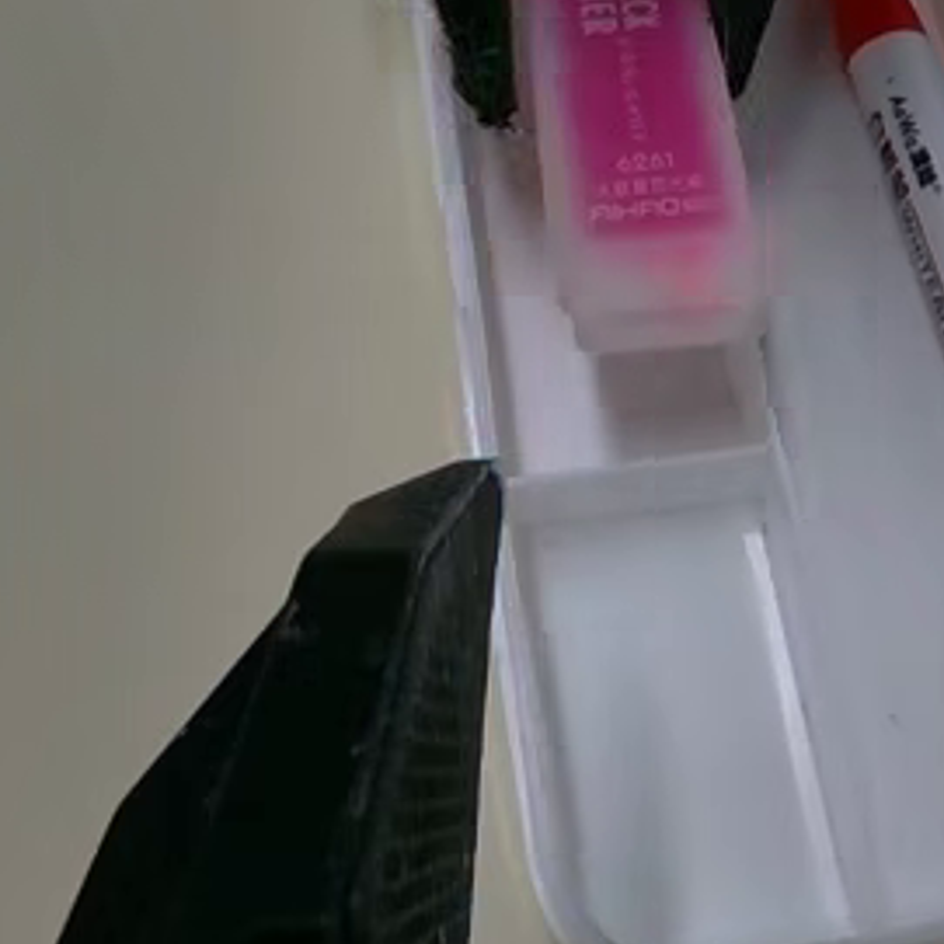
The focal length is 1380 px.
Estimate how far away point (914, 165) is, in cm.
20.9
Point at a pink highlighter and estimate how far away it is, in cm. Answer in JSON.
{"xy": [649, 238], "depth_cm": 17.1}
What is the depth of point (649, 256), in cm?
17.1
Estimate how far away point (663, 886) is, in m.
0.169
